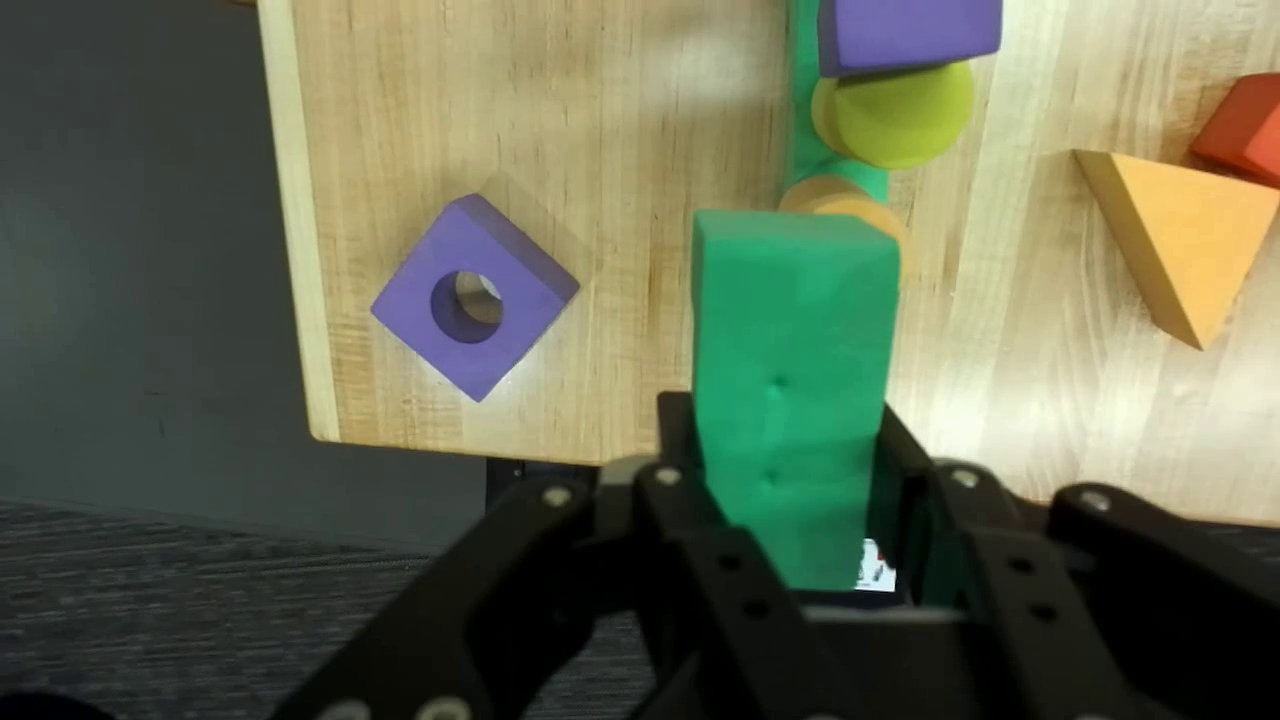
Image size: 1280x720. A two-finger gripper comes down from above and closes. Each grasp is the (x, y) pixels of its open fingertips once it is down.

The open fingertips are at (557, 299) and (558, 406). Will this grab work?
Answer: No

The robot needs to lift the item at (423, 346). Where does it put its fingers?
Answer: [[482, 295], [488, 402]]

